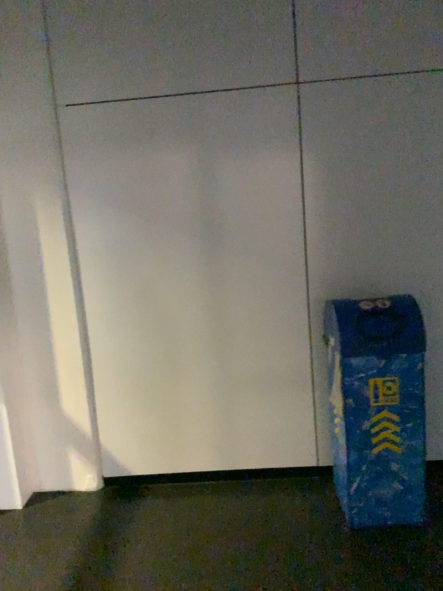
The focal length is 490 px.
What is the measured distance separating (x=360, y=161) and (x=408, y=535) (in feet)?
5.96

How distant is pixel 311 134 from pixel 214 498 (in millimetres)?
2033

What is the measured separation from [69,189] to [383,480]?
7.02ft

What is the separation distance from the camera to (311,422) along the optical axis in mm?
2764

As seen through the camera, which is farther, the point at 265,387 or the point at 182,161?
the point at 265,387

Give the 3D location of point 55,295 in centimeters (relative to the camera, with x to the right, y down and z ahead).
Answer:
(-90, 4, 268)

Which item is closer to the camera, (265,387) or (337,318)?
(337,318)

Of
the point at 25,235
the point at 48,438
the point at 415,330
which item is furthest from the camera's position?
the point at 48,438

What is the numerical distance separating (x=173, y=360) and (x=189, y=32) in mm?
1720

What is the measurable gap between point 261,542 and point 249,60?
2343 millimetres

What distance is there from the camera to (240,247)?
263 cm

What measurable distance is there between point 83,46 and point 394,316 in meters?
2.04

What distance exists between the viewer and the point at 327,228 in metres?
2.59

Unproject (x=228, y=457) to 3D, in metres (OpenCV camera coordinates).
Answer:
(0.05, 0.97, 2.82)

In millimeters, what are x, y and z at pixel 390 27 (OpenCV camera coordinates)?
(842, -1297, 2434)

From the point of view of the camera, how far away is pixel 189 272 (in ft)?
8.75

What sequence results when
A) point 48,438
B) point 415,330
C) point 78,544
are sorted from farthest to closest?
point 48,438 → point 78,544 → point 415,330

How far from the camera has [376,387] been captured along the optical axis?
2213mm

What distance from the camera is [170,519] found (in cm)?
251

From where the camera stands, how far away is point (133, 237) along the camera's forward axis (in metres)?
2.65

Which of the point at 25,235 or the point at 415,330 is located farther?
the point at 25,235

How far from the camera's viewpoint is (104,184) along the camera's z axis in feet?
8.55

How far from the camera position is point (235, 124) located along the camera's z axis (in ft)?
8.30
